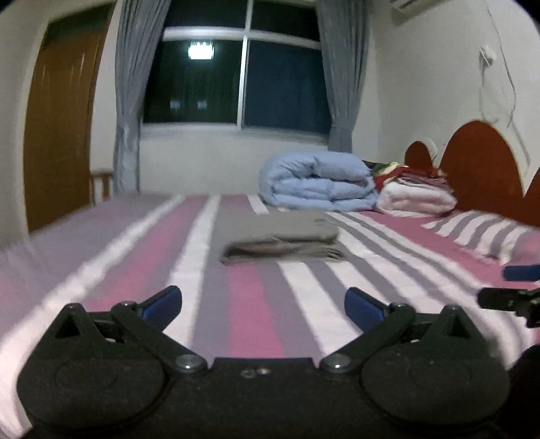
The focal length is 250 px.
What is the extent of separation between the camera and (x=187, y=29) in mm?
1542

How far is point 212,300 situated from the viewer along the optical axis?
14.16 inches

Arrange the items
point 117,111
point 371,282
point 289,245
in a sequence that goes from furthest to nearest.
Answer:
point 117,111
point 289,245
point 371,282

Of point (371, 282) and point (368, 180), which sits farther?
point (368, 180)

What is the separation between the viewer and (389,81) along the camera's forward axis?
170.1 centimetres

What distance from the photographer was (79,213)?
0.836 m

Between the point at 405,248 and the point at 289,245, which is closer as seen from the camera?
the point at 289,245

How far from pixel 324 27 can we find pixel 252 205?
183.4 cm

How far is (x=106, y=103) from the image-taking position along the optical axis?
151.8 cm

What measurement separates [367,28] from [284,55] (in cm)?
93.5

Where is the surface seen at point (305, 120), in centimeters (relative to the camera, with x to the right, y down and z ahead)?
(35.1, -95.1, 197.4)

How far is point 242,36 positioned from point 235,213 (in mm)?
1738

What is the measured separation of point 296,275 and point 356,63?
2.170 meters

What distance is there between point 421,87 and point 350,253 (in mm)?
1635

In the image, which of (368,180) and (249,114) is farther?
(249,114)

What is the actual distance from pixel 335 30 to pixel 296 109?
2.887 feet

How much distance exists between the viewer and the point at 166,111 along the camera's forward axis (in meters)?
1.746

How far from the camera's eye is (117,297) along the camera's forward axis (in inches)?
13.49

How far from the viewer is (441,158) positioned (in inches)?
49.24

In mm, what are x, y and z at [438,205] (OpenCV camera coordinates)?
(949, -142, 1125)

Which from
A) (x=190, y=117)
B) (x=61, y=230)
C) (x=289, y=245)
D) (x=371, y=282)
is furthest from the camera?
(x=190, y=117)

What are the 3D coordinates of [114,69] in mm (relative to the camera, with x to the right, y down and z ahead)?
(-1201, -1310, 1446)

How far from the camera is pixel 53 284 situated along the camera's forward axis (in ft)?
1.106
